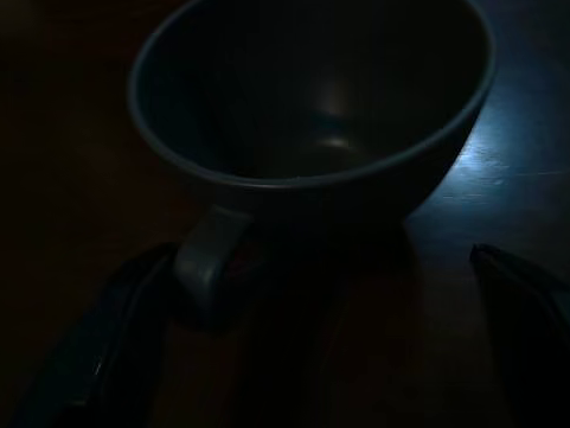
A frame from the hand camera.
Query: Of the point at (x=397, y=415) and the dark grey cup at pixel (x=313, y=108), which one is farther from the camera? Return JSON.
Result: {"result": "dark grey cup at pixel (x=313, y=108)"}
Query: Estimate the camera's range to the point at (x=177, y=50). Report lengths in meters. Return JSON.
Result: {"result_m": 0.136}
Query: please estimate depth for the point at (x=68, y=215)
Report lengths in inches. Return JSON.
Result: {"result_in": 7.5}
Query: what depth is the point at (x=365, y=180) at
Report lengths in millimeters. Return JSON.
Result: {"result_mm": 96}
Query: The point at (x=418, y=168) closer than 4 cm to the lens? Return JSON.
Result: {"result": false}
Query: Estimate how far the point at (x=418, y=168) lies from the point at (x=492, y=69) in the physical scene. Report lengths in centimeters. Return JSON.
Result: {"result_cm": 2.8}
